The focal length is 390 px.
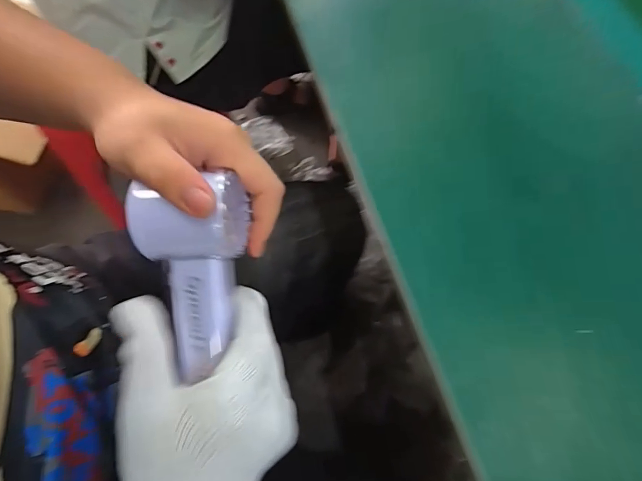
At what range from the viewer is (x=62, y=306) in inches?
11.76

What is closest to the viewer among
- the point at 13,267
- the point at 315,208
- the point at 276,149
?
the point at 13,267

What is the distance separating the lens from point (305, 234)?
1.579 ft

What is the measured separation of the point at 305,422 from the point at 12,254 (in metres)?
0.73

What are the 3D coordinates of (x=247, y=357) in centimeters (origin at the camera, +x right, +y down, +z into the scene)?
(-4.4, 7.0, 23.0)

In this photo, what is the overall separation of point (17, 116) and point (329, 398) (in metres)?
0.79

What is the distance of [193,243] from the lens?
23.8 centimetres

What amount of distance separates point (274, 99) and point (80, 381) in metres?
1.06

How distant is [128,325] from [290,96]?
1.07 m

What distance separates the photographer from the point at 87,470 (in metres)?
0.27

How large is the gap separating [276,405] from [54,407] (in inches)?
5.60

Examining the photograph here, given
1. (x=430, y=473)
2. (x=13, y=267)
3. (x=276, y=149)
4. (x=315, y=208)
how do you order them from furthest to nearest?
(x=276, y=149) > (x=430, y=473) > (x=315, y=208) > (x=13, y=267)

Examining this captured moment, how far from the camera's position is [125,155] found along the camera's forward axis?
219 millimetres

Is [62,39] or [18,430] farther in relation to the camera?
[62,39]

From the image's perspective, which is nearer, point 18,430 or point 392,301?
point 18,430

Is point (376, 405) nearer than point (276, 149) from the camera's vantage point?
Yes

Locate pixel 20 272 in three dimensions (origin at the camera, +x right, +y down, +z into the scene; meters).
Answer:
(-0.226, 0.024, 0.292)

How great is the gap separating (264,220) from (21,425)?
196 millimetres

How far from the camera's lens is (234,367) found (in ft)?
0.74

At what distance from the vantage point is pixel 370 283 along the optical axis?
95.4 cm

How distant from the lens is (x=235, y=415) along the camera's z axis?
21.5 cm

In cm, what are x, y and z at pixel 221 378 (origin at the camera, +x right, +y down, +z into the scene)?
(-5.8, 8.0, 22.5)

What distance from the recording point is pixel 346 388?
35.09 inches
